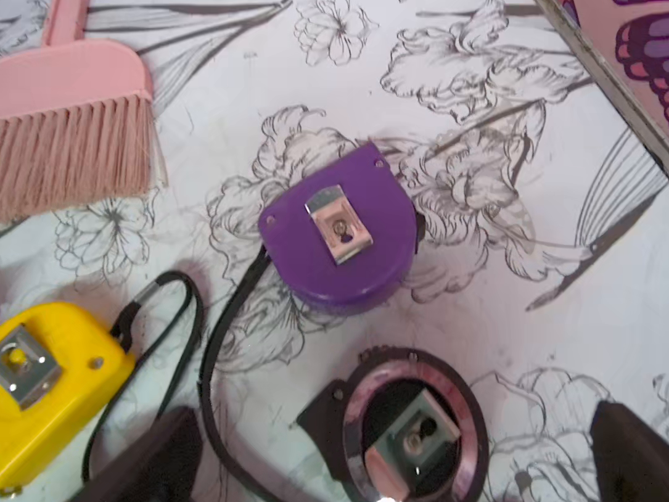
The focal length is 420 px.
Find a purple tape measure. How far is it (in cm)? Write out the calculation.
Position in the image: (341, 229)
Endpoints: (282, 278), (409, 199)
Size in the image = √((409 − 282)² + (278 − 199)²) = 150 px
True size ≈ 6.5 cm
Depth = focal length × true size ÷ size in the image = 420 × 6.5 ÷ 150 = 18.2 cm
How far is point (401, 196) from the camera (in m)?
0.195
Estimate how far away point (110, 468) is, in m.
0.074
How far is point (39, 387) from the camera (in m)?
0.173
